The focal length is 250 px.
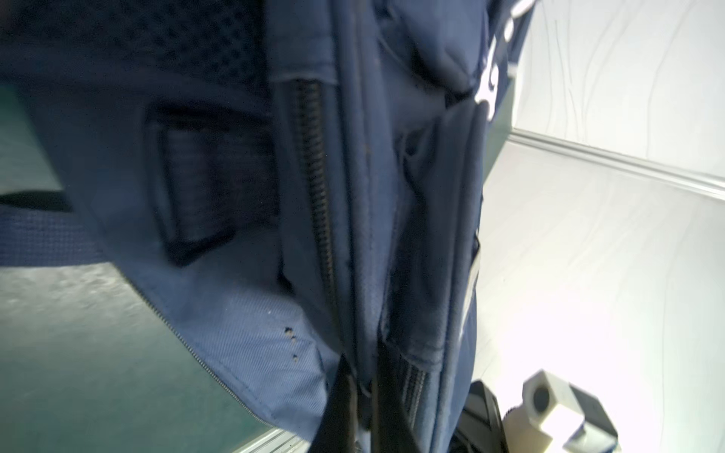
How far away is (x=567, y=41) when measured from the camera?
0.490 metres

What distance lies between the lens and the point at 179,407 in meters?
0.194

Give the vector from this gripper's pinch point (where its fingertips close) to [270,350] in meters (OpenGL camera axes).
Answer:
(-0.050, -0.018, -0.047)

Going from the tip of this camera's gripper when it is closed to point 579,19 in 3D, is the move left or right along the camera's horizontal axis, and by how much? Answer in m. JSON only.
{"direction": "right", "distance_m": 0.389}

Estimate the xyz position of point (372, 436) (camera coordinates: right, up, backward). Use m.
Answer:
(0.003, -0.053, -0.067)

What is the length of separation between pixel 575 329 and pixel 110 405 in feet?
2.808

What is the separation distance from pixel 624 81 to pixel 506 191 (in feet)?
1.124

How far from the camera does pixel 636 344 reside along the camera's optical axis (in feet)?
1.869

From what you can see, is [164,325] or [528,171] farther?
[528,171]

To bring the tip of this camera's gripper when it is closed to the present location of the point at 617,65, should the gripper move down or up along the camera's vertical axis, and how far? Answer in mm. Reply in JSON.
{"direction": "up", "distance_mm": 327}

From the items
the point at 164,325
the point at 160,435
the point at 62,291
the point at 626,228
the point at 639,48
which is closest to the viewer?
the point at 62,291

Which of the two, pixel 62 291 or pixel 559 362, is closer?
pixel 62 291

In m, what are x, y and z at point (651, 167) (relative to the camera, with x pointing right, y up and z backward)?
(0.714, 0.123, -0.620)

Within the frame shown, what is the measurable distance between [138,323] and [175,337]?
2.9cm

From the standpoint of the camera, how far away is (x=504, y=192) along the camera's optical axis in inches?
31.03

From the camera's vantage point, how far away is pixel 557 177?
0.725 meters

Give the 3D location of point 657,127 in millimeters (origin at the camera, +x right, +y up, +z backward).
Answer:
(640, 189, -543)

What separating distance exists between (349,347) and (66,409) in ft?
0.568

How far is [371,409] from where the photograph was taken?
0.077 meters

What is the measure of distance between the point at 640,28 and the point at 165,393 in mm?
763

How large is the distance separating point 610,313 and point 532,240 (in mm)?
225

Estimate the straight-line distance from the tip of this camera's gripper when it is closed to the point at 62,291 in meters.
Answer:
0.140

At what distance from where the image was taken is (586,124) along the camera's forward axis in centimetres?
63.4

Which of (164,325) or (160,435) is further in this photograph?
(160,435)

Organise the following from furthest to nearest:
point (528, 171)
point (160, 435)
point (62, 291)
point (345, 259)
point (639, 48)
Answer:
point (528, 171) → point (639, 48) → point (160, 435) → point (62, 291) → point (345, 259)

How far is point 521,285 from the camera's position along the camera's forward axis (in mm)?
717

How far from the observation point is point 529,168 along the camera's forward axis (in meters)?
0.765
